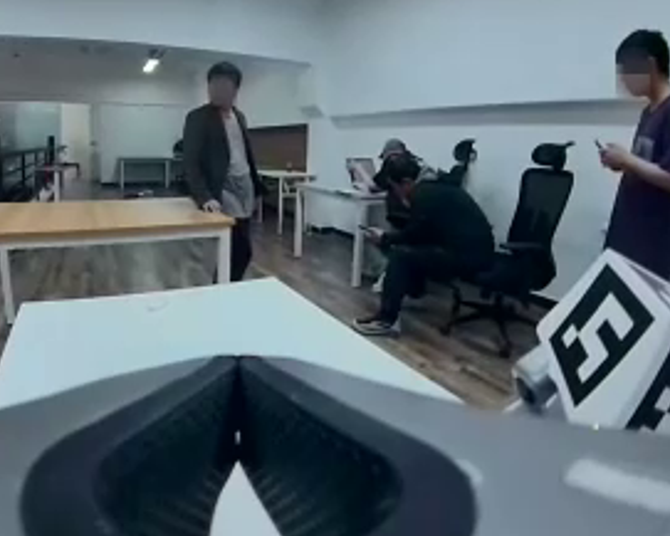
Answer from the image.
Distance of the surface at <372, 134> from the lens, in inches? 134.8 inches or so.
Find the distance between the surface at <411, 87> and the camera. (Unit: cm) I'd estimate 288.8 centimeters.
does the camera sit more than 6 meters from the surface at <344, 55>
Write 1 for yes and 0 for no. 0
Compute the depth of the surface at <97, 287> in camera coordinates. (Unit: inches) It's about 84.8 inches away.
